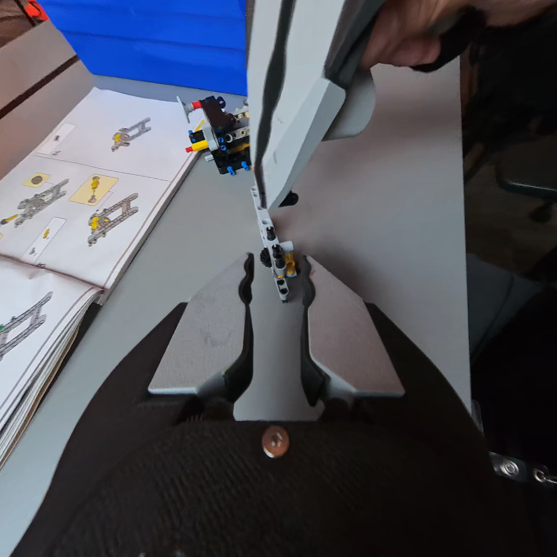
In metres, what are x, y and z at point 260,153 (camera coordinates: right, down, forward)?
(-0.010, -0.067, 0.126)

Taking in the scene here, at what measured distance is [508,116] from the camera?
0.800 metres

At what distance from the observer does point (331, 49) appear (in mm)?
81

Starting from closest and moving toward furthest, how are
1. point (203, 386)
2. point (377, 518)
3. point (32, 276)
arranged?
point (377, 518) → point (203, 386) → point (32, 276)

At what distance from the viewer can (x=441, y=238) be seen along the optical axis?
0.208 m

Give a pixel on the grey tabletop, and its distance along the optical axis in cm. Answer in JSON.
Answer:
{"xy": [193, 229], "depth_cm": 22.3}

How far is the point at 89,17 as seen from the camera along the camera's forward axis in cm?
28.6

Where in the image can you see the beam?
[266, 222]

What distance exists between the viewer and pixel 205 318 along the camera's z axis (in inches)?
3.41

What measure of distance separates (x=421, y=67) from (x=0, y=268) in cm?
34.1

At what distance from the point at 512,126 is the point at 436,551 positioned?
1267mm

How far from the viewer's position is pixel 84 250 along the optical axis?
21.2cm

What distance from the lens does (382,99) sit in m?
0.301

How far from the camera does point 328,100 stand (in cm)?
9.3

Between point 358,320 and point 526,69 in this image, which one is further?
point 526,69

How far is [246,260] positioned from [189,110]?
8.11 inches

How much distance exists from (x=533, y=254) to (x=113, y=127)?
4.668 feet

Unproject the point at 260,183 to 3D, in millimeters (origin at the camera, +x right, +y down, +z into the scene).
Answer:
(-11, -54, 134)

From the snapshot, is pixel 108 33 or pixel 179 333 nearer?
pixel 179 333
